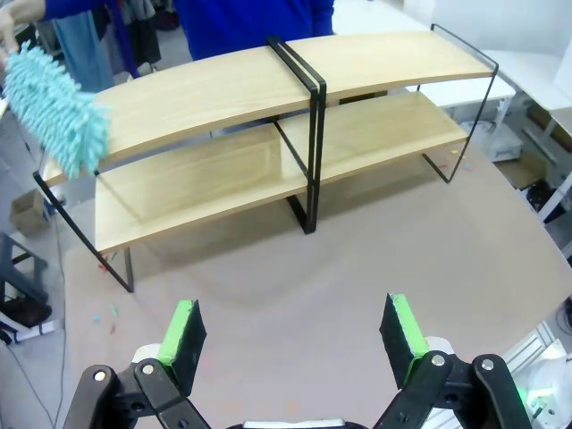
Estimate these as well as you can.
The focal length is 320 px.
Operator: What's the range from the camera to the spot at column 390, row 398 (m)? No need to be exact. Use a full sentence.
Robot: The depth of the spot at column 390, row 398 is 0.50 m.
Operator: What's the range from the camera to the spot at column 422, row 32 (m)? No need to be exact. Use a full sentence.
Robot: The depth of the spot at column 422, row 32 is 0.60 m.
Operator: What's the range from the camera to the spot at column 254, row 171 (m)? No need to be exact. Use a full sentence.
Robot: The depth of the spot at column 254, row 171 is 0.60 m.
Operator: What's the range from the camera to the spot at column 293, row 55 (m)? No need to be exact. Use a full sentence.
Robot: The depth of the spot at column 293, row 55 is 0.47 m.
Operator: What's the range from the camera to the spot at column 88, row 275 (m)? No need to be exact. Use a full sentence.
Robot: The depth of the spot at column 88, row 275 is 0.65 m.
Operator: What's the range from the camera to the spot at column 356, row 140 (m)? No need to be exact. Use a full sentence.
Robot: The depth of the spot at column 356, row 140 is 0.64 m.
